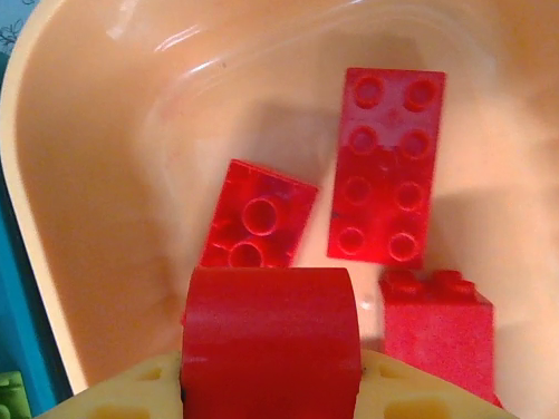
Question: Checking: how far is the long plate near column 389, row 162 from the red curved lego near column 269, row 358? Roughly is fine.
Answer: The long plate near column 389, row 162 and the red curved lego near column 269, row 358 are 9 centimetres apart.

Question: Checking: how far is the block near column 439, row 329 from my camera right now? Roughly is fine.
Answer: The distance between the camera and the block near column 439, row 329 comes out to 13 centimetres.

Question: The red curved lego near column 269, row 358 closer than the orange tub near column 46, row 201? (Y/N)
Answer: Y

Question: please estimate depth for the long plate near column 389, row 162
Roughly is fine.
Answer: The long plate near column 389, row 162 lies at roughly 14 centimetres from the camera.

